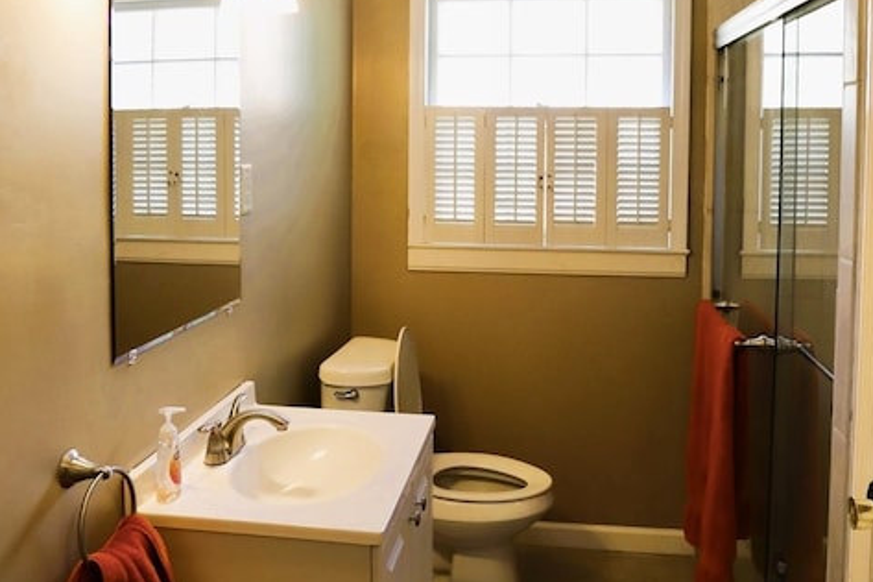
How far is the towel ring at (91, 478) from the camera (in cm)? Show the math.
Endpoints: (60, 459), (87, 556)
Real size ≈ 17.1 cm
Size in the image = √((87 − 60)² + (556 − 459)²) = 101 px
Focal length ≈ 830 px
Depth = focal length × real size ÷ size in the image = 830 × 17.1 ÷ 101 = 140.5 cm
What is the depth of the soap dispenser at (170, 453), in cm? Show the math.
Endpoints: (171, 405), (167, 502)
Real size ≈ 18.8 cm
Size in the image = √((171 − 167)² + (502 − 405)²) = 97 px
Depth = focal length × real size ÷ size in the image = 830 × 18.8 ÷ 97 = 160.9 cm
